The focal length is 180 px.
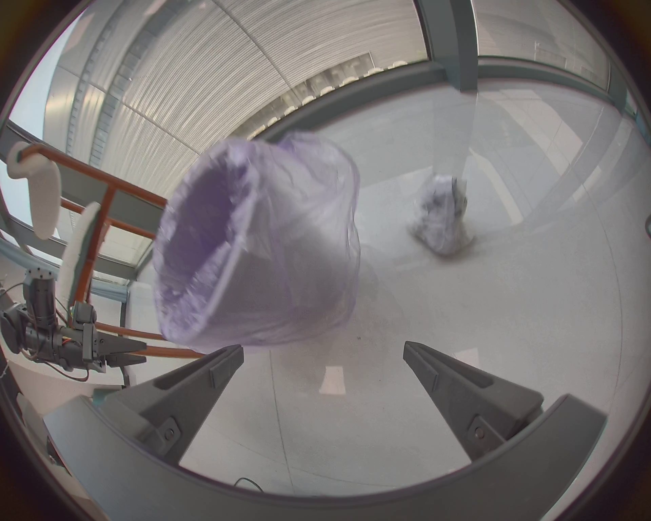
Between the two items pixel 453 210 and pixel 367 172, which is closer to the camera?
pixel 453 210

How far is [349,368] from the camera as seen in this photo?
274 millimetres

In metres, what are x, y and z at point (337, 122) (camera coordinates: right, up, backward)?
(0.038, 0.425, -0.454)

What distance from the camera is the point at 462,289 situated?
227 millimetres

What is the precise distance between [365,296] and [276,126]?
25.16 inches

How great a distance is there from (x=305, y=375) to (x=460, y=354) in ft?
0.898

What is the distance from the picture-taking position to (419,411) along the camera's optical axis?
202 millimetres

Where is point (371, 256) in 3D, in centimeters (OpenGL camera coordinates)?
(8.4, 0.8, -30.9)

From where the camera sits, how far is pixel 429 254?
26.3 centimetres

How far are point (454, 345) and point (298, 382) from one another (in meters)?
0.289

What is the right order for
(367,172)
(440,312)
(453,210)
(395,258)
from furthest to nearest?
(367,172) > (395,258) > (440,312) > (453,210)

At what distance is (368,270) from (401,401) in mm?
228

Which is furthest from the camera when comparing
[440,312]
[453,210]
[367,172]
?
[367,172]

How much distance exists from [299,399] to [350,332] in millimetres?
179

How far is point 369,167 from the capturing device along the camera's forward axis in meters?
0.359

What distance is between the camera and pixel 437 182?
0.196 metres

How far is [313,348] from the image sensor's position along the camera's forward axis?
31.3cm

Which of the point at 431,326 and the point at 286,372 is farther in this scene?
the point at 286,372

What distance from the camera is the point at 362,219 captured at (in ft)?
1.103

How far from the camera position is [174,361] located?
62.1 cm

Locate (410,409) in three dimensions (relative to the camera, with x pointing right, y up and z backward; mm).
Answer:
(136, -235, -210)

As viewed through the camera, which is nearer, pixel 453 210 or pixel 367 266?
pixel 453 210

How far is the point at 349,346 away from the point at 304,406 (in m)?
0.163
